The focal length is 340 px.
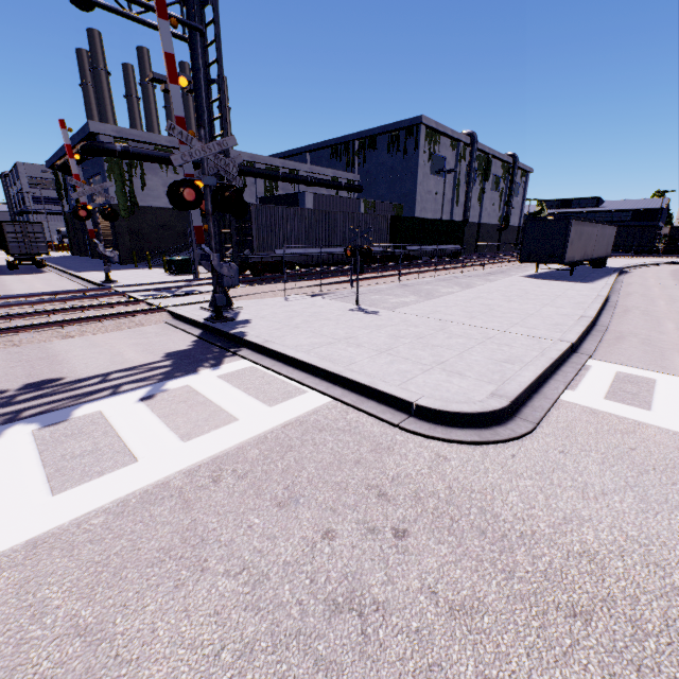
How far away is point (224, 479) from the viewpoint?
392cm

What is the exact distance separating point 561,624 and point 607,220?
265 ft

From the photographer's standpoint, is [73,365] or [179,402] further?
[73,365]

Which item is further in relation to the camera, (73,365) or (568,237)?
(568,237)

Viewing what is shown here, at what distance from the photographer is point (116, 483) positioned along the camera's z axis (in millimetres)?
3842

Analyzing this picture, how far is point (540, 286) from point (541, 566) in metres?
17.9

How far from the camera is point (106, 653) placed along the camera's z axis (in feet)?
7.48

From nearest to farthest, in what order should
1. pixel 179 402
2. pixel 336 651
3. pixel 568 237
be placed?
pixel 336 651 < pixel 179 402 < pixel 568 237

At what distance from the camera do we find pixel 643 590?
271cm

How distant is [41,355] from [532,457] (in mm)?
10069

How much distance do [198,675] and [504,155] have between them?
225 feet

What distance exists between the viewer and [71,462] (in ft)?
13.8

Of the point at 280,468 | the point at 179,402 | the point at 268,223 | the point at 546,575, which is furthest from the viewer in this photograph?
the point at 268,223

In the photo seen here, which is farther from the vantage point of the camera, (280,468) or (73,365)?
(73,365)

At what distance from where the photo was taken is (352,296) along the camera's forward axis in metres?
15.6

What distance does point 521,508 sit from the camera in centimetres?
353

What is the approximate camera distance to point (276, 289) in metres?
15.8

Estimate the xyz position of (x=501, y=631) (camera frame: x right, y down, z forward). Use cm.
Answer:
(115, 208, 242)

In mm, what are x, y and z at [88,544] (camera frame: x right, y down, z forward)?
(-2273, 1860, 3076)

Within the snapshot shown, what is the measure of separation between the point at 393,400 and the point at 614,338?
26.4 ft

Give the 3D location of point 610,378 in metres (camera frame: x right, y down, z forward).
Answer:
(5.47, 0.78, 6.86)

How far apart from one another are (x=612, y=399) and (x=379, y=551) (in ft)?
17.6

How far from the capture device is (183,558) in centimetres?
295
